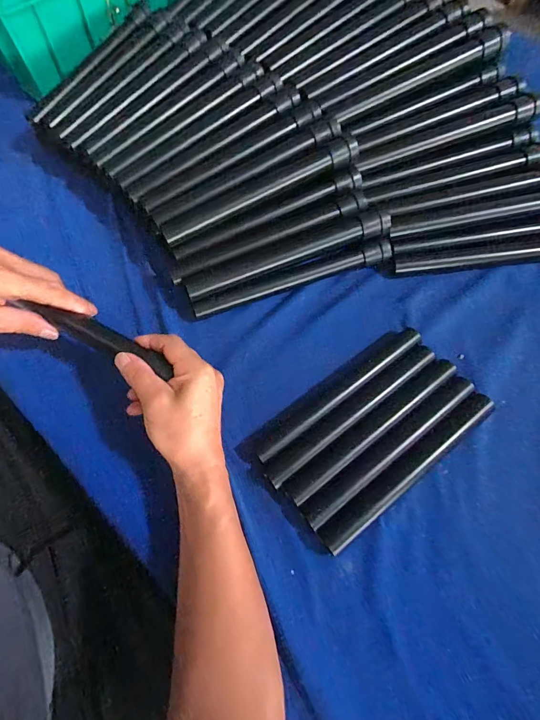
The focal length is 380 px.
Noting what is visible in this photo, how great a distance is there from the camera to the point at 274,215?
0.453 m

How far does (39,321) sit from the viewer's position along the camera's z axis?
0.358 meters

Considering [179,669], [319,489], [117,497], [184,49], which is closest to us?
[179,669]

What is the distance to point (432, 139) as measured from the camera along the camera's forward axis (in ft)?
1.533

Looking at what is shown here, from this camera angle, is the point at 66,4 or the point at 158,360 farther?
the point at 66,4

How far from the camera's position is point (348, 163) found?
448 mm

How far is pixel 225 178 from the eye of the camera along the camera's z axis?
445mm

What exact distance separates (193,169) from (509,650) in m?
0.580

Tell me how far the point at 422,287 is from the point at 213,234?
26.0 cm

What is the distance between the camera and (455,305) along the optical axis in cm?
45.6

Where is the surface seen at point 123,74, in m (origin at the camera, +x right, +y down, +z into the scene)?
(-0.195, -0.381, 0.506)

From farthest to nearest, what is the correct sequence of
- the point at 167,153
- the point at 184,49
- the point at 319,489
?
the point at 184,49
the point at 167,153
the point at 319,489

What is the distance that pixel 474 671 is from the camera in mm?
329

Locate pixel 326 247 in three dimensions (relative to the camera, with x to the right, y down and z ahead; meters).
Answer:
(0.065, -0.130, 0.438)

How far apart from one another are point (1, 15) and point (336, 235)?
0.520 meters

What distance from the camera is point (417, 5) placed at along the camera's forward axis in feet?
1.653

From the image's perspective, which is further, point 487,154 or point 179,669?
point 487,154

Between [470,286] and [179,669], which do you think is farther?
[470,286]

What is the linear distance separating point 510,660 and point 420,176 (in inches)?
20.25

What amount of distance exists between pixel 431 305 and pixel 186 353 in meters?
0.300

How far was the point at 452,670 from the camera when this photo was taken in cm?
33.3

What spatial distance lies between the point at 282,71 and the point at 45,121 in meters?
0.315

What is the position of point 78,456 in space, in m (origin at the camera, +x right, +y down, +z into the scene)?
(-0.213, 0.108, 0.423)
